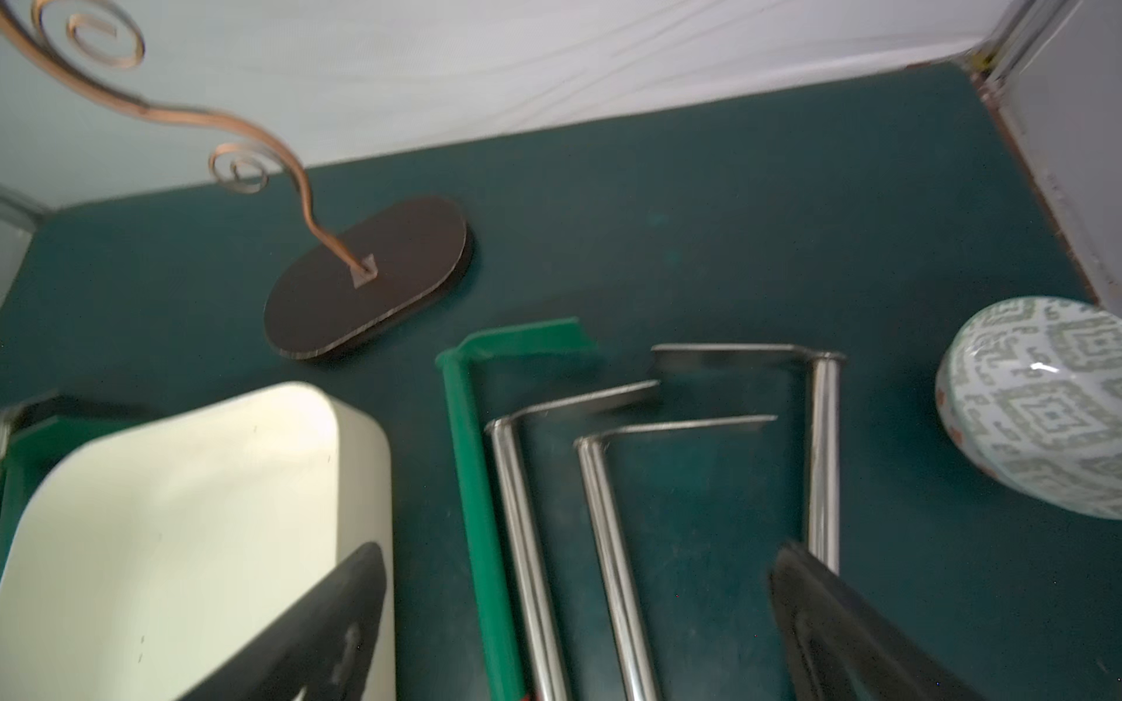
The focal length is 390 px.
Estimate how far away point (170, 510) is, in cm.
35.8
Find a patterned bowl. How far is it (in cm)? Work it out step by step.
Pixel: (1030, 368)
Edges: (1028, 297), (1028, 495)
Size in pixels = 495 - 297 = 198 px
Actual size: about 11.3 cm
Depth = focal length * actual size / size in pixels = 390 * 11.3 / 198 = 22.3 cm
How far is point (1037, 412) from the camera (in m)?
0.224
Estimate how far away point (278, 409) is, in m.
0.328
